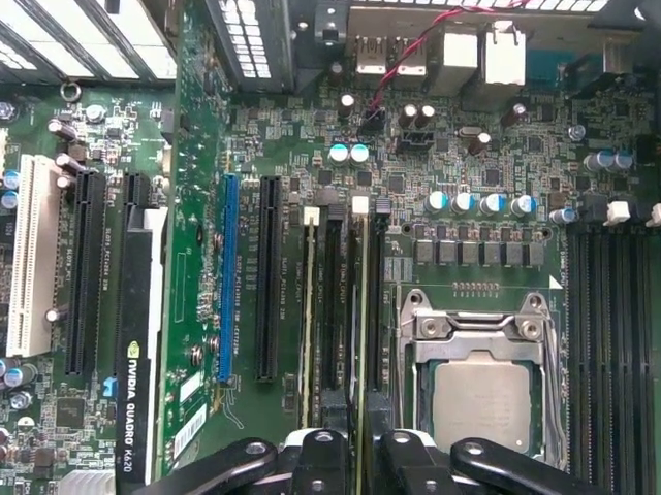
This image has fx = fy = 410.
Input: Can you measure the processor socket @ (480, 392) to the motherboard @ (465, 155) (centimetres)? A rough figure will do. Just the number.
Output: 11
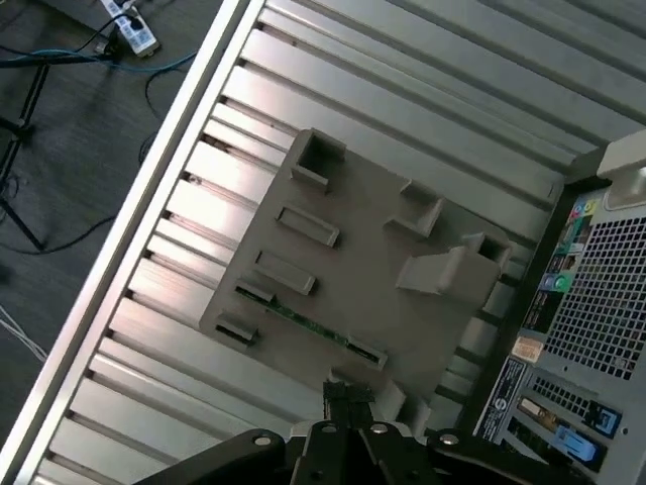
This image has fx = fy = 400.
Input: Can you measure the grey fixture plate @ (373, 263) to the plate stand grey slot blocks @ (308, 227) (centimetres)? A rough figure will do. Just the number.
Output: 7
